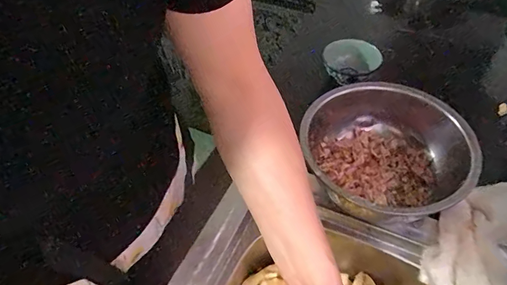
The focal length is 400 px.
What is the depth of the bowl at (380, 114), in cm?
61.9
